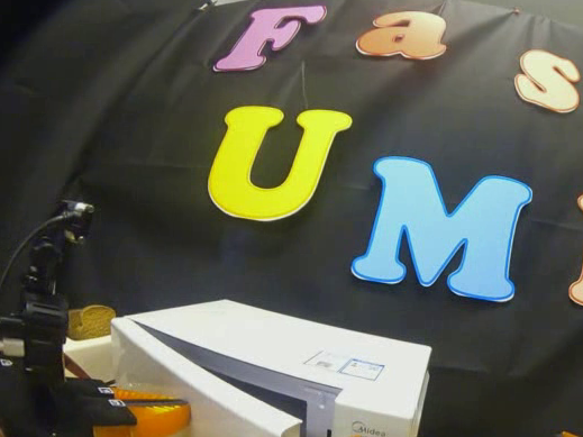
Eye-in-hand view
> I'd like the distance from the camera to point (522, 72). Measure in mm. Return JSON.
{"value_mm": 720}
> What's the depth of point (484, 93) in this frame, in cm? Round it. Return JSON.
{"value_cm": 73}
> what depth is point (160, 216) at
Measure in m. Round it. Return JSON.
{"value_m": 0.95}
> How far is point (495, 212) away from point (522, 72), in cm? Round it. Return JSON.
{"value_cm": 45}
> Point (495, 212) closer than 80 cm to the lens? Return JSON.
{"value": true}
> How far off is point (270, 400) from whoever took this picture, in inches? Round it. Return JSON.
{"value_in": 13}
